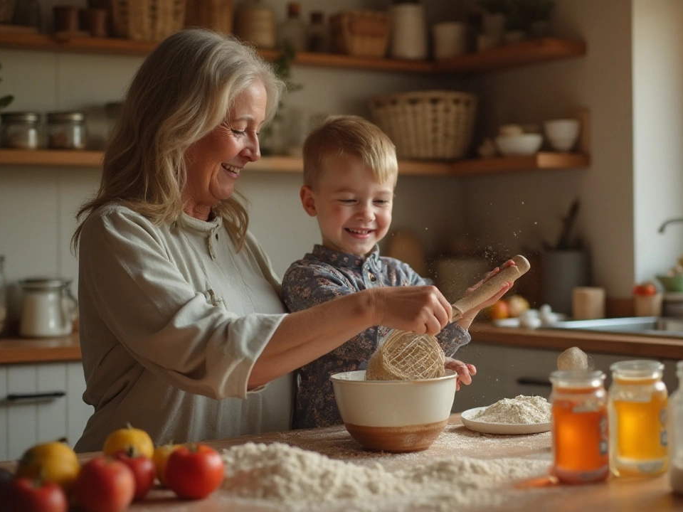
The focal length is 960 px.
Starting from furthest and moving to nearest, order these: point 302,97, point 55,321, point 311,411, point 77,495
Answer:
1. point 302,97
2. point 55,321
3. point 311,411
4. point 77,495

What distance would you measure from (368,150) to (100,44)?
1.78 m

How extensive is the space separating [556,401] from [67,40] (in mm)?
2545

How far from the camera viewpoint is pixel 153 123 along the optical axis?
175 centimetres

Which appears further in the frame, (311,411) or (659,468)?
(311,411)

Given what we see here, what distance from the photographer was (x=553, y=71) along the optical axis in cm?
372

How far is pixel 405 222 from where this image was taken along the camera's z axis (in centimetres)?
412

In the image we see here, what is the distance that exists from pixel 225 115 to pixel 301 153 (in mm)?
1976

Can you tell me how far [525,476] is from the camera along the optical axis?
4.25ft

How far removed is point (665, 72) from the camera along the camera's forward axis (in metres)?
3.45

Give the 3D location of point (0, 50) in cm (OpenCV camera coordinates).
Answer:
(-120, -73, 340)

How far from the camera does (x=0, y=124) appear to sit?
11.0ft

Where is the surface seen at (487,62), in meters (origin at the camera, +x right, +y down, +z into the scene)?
(0.58, -0.77, 3.81)

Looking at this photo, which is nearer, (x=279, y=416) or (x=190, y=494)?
(x=190, y=494)

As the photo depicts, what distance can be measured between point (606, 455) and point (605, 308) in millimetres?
2336

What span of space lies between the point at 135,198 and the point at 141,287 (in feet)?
0.91

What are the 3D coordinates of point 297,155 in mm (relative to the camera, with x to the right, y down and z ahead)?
(-168, -386, 3672)

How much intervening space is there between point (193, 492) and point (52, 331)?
2.20m

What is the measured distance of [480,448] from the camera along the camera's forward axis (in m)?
1.51

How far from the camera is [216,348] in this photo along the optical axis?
141cm

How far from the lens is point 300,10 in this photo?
384 cm

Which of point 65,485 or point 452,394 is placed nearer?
point 65,485

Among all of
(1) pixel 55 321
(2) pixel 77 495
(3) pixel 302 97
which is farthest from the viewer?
(3) pixel 302 97
